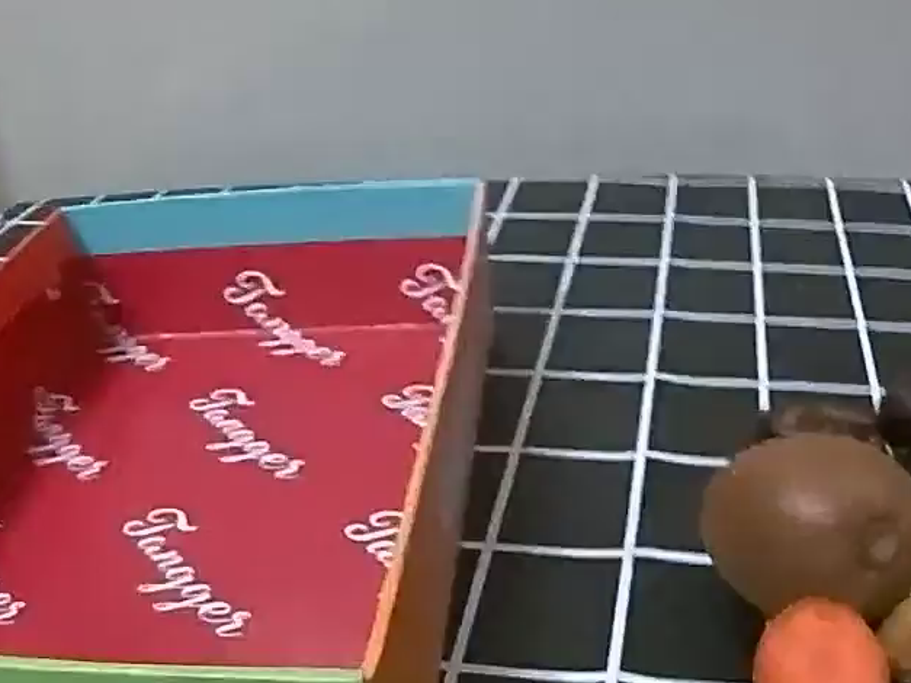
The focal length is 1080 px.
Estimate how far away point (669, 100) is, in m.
0.538
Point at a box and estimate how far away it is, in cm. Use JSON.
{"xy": [175, 458], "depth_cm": 33.7}
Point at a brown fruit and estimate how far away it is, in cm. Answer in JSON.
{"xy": [812, 518], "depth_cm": 23.3}
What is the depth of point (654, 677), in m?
0.255
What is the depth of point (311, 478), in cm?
32.6
